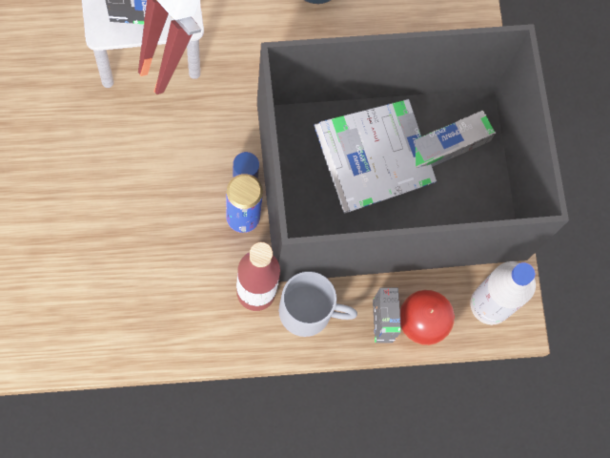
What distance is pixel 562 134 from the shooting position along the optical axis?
2.673 m

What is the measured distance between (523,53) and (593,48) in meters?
1.182

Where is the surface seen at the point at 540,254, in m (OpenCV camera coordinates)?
(0.552, 0.059, 2.584)

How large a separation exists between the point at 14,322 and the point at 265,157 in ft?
1.479

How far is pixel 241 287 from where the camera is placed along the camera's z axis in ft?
5.212

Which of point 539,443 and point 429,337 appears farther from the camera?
point 539,443

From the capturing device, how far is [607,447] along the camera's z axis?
8.101 ft

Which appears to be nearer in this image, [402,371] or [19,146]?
[19,146]

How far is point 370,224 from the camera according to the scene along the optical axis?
5.699ft

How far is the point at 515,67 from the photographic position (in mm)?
1693

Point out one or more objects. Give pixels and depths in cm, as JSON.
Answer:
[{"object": "bottle", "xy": [503, 292], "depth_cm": 156.4}, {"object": "cylinder", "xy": [246, 164], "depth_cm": 170.5}]

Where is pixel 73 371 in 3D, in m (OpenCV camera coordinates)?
(-0.344, 0.212, 1.644)

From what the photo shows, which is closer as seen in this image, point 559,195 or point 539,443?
point 559,195

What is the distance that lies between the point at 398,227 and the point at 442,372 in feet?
2.738

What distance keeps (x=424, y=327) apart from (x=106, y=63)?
0.627 meters

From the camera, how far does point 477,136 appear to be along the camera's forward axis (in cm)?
175.0

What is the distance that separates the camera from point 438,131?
1748 millimetres

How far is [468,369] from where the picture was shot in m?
2.496
